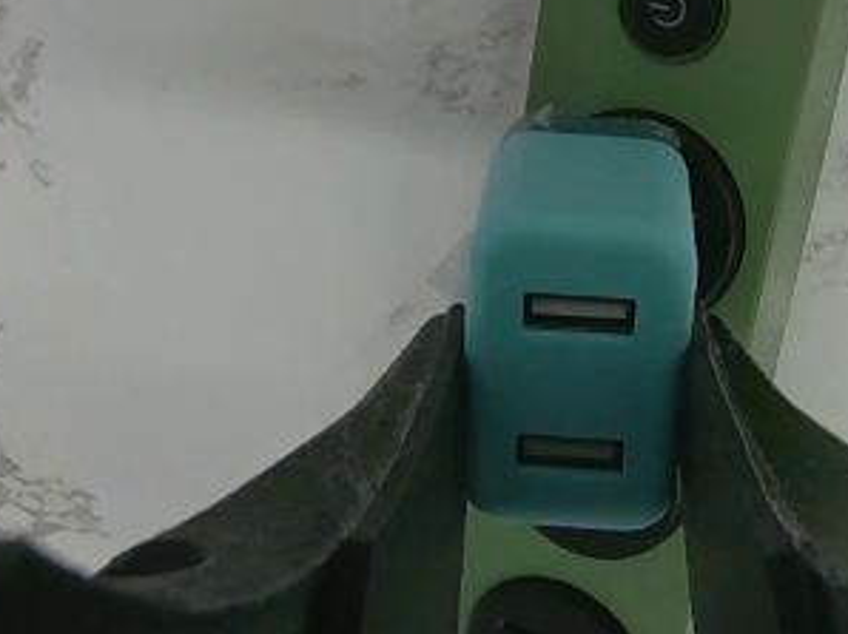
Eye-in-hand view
Operator: Suppose the adapter at (x=581, y=353) gets flicked horizontally so it leaves the picture as soon as possible. Does it go right or left?
Robot: right
Operator: Compared with panning right, does panning the camera left carry less or more chance of the adapter at (x=581, y=353) blocking the middle of the view?
Robot: less
